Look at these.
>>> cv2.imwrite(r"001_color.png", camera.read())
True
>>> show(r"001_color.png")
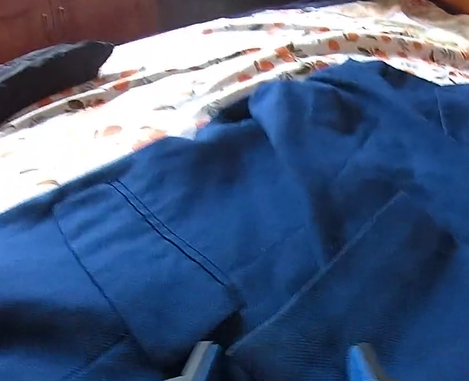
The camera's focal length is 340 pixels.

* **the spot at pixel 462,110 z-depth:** 27.8 cm
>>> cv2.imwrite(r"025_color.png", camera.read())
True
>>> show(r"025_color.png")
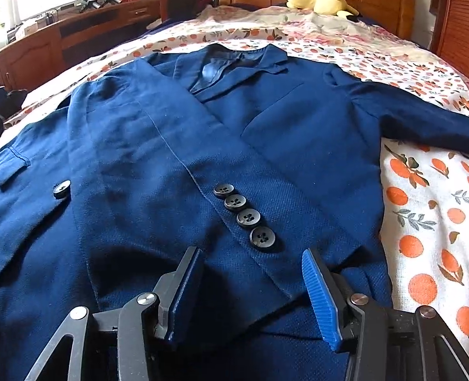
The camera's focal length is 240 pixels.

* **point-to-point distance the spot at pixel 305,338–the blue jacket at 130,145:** 18.4 cm
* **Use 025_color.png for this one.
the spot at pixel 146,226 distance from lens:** 13.2 cm
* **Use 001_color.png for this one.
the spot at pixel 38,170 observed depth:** 24.9 cm
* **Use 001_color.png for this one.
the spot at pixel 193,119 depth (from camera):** 27.9 cm
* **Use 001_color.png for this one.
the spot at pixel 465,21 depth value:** 104.7 cm
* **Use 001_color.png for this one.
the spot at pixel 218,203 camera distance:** 18.7 cm
